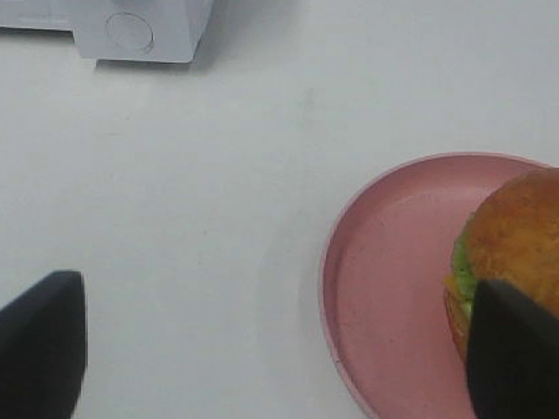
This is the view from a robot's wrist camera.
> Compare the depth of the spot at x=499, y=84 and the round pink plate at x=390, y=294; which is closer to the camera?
round pink plate at x=390, y=294
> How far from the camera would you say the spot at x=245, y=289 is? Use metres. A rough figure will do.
0.40
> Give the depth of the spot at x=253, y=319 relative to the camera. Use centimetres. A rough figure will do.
39
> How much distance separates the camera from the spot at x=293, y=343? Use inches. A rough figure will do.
15
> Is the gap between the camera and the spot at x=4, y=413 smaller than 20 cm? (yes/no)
Yes.
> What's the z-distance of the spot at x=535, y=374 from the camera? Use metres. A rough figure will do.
0.11
